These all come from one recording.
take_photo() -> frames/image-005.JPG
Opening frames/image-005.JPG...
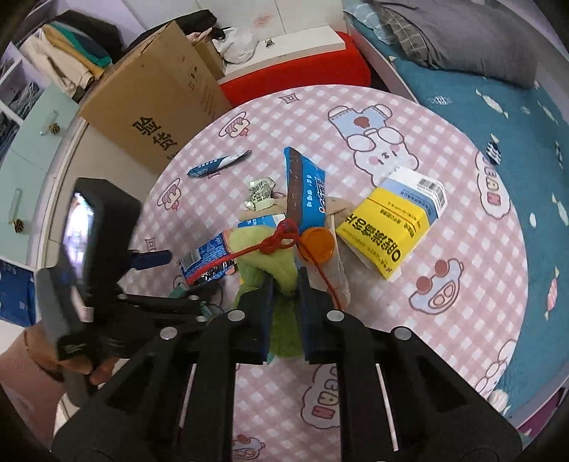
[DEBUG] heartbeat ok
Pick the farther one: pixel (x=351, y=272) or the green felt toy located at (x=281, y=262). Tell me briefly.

Pixel (x=351, y=272).

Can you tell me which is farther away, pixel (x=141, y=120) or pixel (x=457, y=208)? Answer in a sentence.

Pixel (x=141, y=120) is the more distant one.

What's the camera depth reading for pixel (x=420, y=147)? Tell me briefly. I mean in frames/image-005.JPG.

8.6 in, roughly.

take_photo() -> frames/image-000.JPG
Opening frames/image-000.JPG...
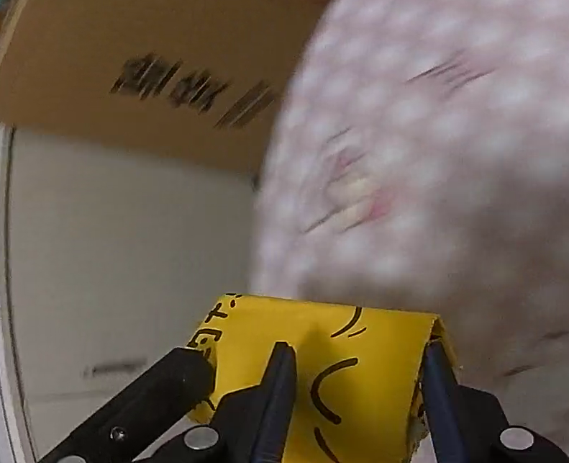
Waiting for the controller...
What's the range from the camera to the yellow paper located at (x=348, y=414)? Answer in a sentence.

The camera is 4.2 in from the yellow paper located at (x=348, y=414).

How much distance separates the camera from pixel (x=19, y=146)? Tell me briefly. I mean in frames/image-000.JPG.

30.0 in.

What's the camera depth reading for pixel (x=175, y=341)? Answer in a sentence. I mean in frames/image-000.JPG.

I'd say 33.0 in.

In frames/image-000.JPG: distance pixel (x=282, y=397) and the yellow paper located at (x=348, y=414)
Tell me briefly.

Somewhere around 0.9 in.

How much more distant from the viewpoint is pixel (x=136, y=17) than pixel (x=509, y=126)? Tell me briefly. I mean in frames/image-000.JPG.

Around 18.0 in deeper.

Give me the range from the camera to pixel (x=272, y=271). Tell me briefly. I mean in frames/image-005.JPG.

4.7 in or so.

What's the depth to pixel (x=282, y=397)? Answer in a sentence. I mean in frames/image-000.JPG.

The camera is 3.8 in from pixel (x=282, y=397).

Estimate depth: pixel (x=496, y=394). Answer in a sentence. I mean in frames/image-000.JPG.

The camera is 6.3 in from pixel (x=496, y=394).

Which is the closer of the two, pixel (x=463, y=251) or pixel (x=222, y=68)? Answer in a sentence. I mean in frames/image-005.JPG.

That's pixel (x=463, y=251).

